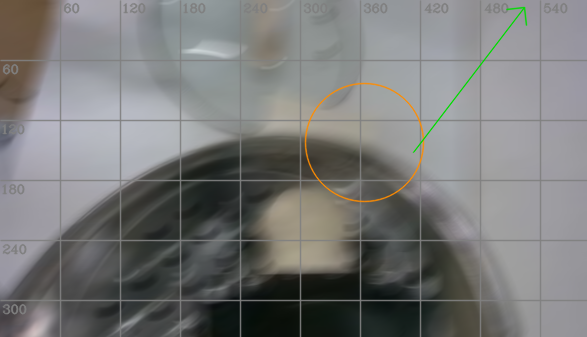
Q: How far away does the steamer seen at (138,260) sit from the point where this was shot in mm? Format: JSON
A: {"answer_mm": 234}
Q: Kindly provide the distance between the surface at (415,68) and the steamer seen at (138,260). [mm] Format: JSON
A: {"answer_mm": 472}
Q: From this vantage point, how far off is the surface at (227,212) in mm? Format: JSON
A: {"answer_mm": 250}
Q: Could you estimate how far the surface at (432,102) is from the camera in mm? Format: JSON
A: {"answer_mm": 486}
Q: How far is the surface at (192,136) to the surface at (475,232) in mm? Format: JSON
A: {"answer_mm": 431}
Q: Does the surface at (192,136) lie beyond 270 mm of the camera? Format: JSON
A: {"answer": true}
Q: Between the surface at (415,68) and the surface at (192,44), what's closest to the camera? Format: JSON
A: {"answer": "surface at (192,44)"}
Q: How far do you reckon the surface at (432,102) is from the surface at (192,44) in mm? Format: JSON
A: {"answer_mm": 372}
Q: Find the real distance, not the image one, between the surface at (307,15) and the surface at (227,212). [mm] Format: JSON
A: {"answer_mm": 336}
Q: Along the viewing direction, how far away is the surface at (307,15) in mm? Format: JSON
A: {"answer_mm": 442}
